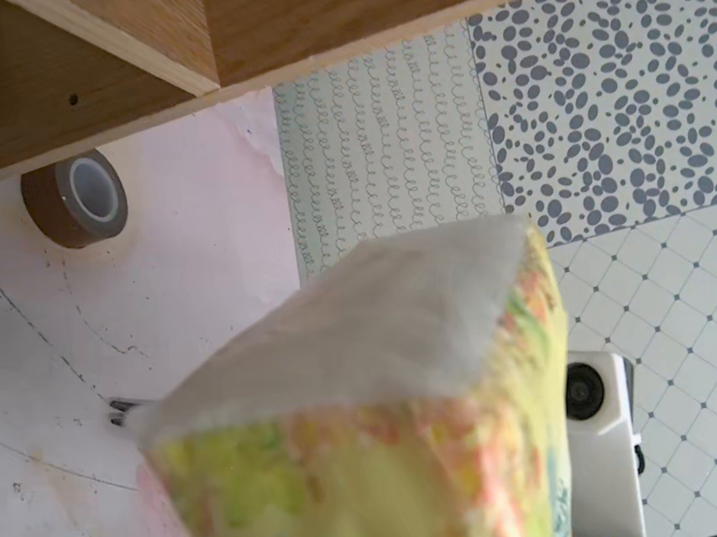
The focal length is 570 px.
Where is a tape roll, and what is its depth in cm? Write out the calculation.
Location: (74, 194)
Endpoints: (32, 218), (121, 186)
Size in the image = sqrt((121 - 32)^2 + (218 - 186)^2) = 95 px
True size: about 5.6 cm
Distance = focal length * true size / size in the image = 570 * 5.6 / 95 = 33.6 cm
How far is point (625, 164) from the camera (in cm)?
68.4
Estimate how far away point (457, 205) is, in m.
0.735
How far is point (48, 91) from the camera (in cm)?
24.2
